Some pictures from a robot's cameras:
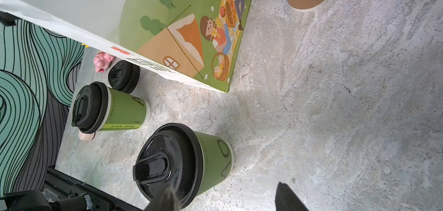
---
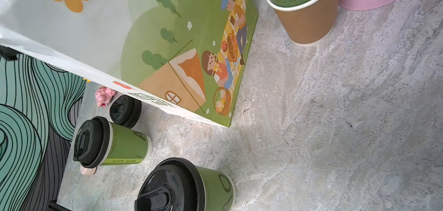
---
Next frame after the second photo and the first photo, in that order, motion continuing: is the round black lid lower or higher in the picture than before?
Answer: Higher
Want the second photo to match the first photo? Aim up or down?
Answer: Down
